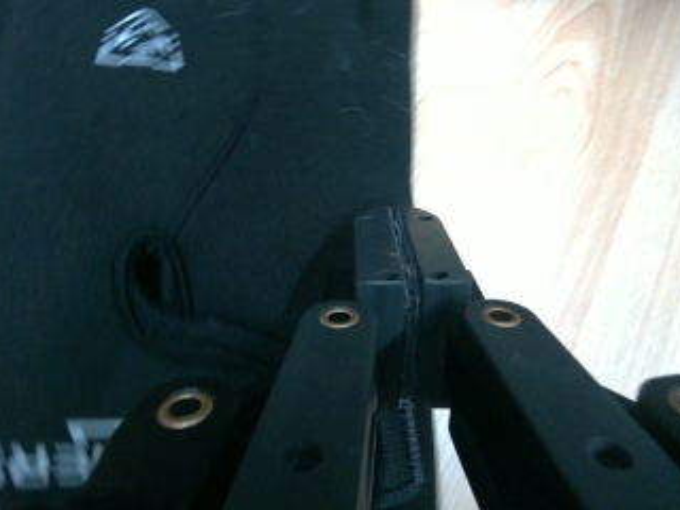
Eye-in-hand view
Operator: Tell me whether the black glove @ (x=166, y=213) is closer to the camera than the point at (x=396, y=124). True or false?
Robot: True
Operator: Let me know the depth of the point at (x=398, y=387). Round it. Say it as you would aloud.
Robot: Nine centimetres
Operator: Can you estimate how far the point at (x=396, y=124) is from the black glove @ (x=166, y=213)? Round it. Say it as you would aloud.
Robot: Seven centimetres
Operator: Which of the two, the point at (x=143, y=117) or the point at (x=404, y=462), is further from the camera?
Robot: The point at (x=143, y=117)
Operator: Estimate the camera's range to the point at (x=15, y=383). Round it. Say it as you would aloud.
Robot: Nine centimetres
